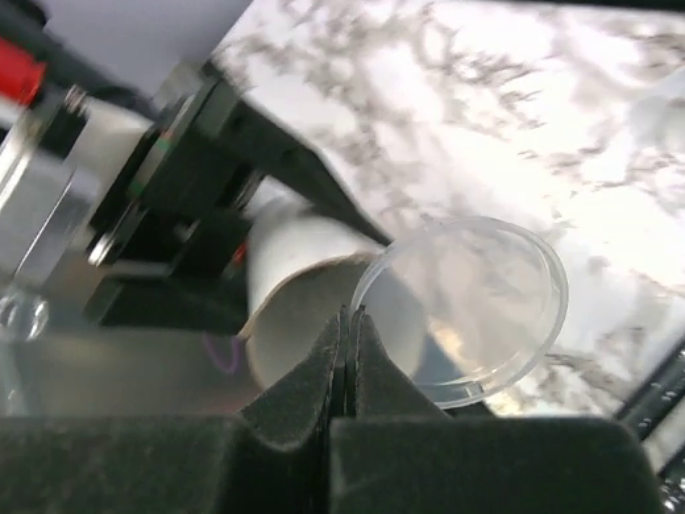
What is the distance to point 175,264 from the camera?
0.860 ft

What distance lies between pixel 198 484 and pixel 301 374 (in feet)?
0.222

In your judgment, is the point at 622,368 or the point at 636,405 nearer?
the point at 636,405

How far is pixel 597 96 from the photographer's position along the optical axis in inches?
16.46

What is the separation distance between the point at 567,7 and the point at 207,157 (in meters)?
0.387

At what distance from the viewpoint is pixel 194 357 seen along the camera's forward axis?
60.2cm

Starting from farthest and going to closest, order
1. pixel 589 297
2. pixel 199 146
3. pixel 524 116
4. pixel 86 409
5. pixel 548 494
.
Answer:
pixel 86 409
pixel 524 116
pixel 589 297
pixel 199 146
pixel 548 494

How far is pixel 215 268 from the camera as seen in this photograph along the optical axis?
0.291 meters

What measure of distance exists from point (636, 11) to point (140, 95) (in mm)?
399

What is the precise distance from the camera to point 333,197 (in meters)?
0.252

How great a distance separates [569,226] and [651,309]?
0.088m

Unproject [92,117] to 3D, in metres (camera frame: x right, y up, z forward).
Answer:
(-0.090, 0.050, 0.191)

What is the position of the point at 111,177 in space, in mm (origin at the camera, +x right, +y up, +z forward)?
(-92, 32, 210)

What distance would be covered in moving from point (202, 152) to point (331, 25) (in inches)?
17.65

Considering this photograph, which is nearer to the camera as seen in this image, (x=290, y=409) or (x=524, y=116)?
(x=290, y=409)

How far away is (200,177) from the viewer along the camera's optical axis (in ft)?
0.769

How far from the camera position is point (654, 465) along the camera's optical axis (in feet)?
1.114

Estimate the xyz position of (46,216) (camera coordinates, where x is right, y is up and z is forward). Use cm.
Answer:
(-9.0, 1.2, 16.3)

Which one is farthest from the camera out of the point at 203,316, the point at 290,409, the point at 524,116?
the point at 524,116

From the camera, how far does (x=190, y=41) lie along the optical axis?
73.9cm

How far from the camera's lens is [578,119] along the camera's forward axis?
1.387 ft

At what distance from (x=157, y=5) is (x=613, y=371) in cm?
68.0
